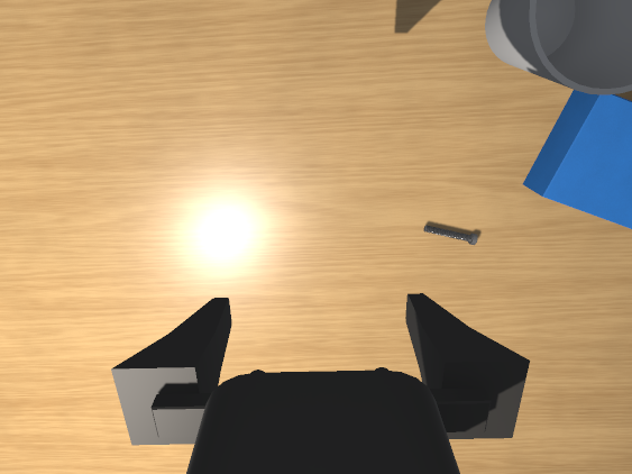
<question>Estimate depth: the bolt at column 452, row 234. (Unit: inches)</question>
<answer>14.2 in</answer>
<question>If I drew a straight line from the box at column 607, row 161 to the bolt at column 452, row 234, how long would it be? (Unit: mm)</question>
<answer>116 mm</answer>
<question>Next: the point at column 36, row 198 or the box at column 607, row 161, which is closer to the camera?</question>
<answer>the box at column 607, row 161</answer>
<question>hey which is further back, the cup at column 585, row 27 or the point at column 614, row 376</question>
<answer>the point at column 614, row 376</answer>
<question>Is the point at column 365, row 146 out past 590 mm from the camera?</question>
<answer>no</answer>
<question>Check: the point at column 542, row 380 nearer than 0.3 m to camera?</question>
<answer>no</answer>
